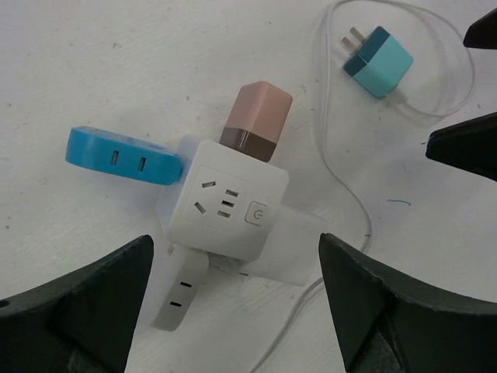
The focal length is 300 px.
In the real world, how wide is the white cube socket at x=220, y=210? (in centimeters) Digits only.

6.2

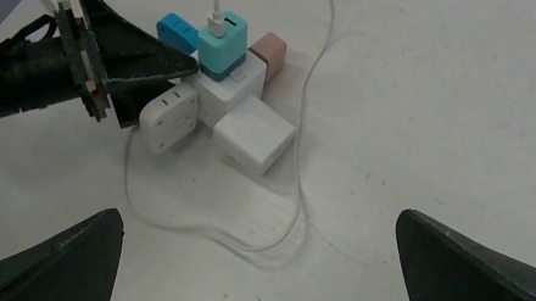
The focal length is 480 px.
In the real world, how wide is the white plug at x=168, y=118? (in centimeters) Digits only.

5.7

